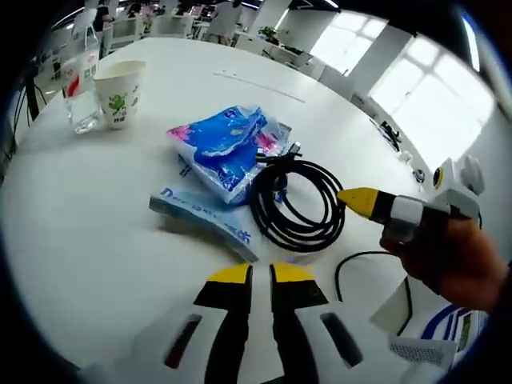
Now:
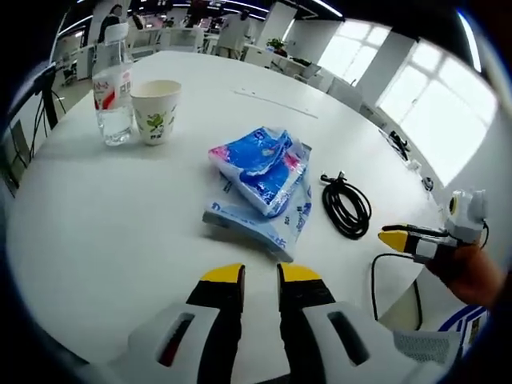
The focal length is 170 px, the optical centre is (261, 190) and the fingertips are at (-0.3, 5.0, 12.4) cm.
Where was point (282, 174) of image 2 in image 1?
[252, 156]
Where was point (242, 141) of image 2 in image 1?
[209, 120]
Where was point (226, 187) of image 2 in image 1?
[183, 171]
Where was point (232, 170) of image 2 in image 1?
[187, 150]
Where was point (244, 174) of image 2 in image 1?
[199, 154]
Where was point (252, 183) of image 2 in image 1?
[212, 166]
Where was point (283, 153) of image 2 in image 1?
[255, 132]
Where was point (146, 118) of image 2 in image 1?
[108, 101]
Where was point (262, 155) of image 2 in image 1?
[231, 135]
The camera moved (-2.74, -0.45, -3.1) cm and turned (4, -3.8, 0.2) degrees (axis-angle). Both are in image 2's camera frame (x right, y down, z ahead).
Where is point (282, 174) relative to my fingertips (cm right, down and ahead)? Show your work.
Same point in image 1: (252, 156)
Lens distortion: small
Without the rotation = (252, 156) rotated by (-4, 3.8, -0.2) degrees = (263, 168)
Parallax in x = 263 - 282 = -19 px
Pixels from centre = 263 - 261 = 2 px
Depth = (focal length * move right - pixels from centre * move ahead) / parallax = (170 * (-2.74) - 2 * (-3.1)) / (-19) = (-465.8 - (-6.2)) / (-19) = -459.6 / (-19) = 24.2 cm
Right of the camera: about 3.1 cm
Down from the camera: about -2.4 cm
Offset = (right, down, depth) - fingertips = (3.1, -2.4, 24.2) - (-0.3, 5.0, 12.4) = (3.4, -7.4, 11.8) cm
Between the fingers? no
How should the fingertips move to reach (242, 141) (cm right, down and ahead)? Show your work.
Same point in image 1: (209, 120)
Lens distortion: too large to triangulate
Depth by eye: about 23.8 cm
Right of the camera: about -2.8 cm
Down from the camera: about -7.2 cm
Offset = (right, down, depth) - fingertips = (-2.8, -7.2, 23.8) - (-0.3, 5.0, 12.4) = (-2.5, -12.2, 11.4) cm
Between the fingers? no
